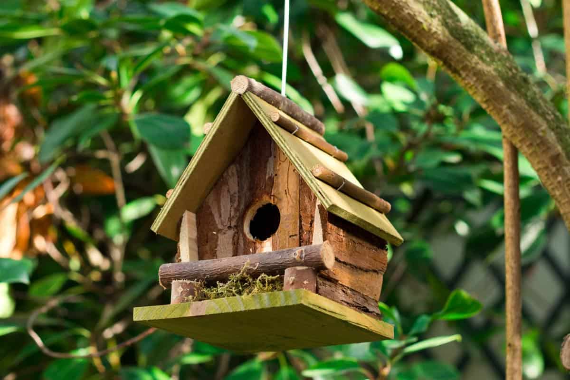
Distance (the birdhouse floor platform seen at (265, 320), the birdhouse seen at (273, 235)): 7.7 cm.
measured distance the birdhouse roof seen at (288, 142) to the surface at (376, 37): 46.8 cm.
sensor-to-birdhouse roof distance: 85.2 cm.
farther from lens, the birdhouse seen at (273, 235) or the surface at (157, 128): The surface at (157, 128).
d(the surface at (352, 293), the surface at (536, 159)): 18.3 cm.
